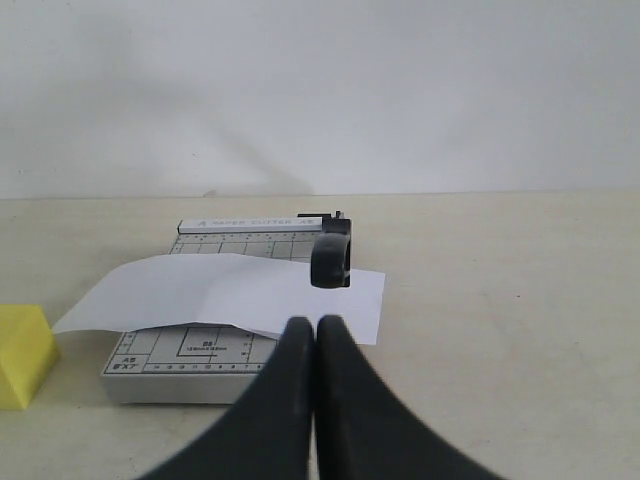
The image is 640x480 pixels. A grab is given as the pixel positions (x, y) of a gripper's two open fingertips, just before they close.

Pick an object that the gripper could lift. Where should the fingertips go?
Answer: [[295, 289], [366, 290]]

